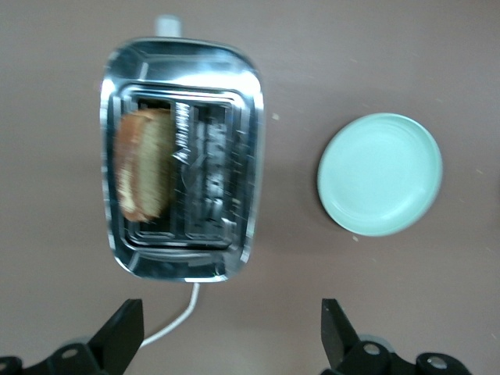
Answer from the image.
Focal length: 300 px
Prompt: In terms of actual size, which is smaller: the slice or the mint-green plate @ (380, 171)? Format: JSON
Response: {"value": "slice"}

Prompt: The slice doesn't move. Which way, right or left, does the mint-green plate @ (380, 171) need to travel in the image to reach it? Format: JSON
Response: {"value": "left"}

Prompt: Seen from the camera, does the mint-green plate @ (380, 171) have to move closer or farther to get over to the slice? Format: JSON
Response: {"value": "closer"}

